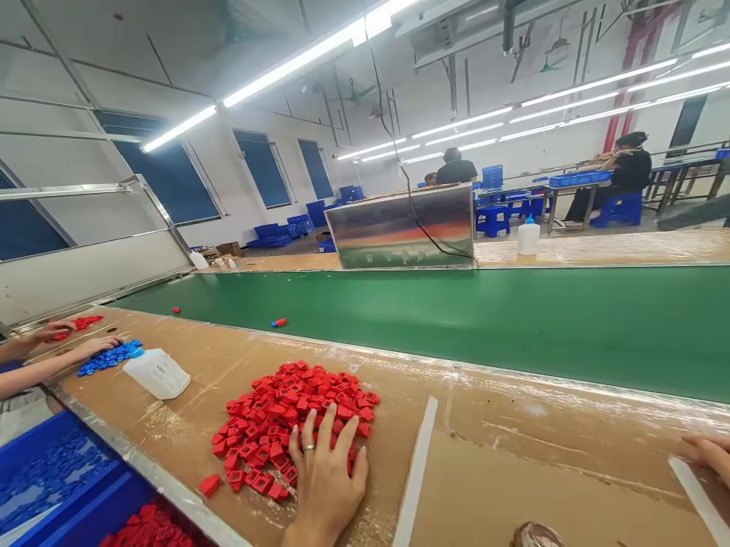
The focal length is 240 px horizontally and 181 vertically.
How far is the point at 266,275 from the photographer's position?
1.496m

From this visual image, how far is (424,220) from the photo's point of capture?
3.245 ft

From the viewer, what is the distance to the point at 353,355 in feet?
1.954

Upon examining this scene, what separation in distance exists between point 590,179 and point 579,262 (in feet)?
10.759

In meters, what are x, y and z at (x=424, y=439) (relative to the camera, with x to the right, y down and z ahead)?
(0.089, 0.334, 0.376)

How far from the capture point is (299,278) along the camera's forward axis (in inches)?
51.55

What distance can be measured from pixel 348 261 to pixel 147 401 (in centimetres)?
97.7

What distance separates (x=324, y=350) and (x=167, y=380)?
1.267 ft

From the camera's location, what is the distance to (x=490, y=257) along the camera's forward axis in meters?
1.144

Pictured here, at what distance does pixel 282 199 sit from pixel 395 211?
7777 millimetres

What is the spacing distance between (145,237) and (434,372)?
164.39 inches

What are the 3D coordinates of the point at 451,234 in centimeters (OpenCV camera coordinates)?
(33.0, -20.3, 100.7)

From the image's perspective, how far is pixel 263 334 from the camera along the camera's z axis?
749 millimetres

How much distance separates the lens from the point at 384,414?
0.426 m

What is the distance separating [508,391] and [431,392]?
0.422 feet

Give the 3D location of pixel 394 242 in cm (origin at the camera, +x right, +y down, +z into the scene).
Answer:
(12.3, -17.9, 108.7)

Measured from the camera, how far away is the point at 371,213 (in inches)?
40.84

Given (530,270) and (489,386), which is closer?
(489,386)

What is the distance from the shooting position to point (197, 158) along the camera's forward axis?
5.409 metres
